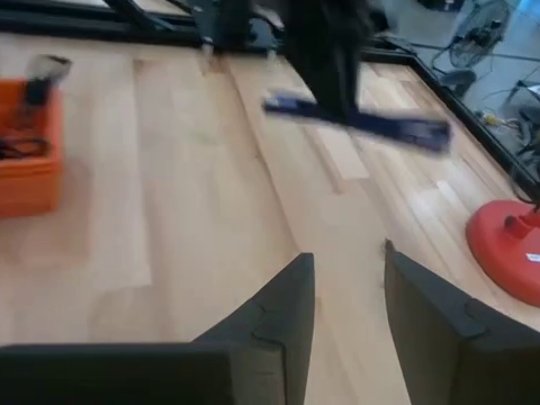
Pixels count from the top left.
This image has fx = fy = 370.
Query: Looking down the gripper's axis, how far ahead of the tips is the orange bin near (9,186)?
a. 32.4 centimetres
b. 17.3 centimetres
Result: b
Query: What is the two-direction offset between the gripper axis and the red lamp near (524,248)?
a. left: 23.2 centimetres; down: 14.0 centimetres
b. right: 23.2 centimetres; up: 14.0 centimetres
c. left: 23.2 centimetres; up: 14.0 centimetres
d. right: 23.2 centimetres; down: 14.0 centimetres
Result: d
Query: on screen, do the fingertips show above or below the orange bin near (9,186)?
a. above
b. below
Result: b
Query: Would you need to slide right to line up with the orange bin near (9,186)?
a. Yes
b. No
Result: b
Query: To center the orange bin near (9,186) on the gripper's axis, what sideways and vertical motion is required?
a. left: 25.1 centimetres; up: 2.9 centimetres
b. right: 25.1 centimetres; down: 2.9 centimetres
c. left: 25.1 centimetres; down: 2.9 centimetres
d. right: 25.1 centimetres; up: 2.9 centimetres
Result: c
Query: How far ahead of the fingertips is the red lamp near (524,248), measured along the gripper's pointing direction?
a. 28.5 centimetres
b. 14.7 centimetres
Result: a
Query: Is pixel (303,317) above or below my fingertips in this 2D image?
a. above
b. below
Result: b
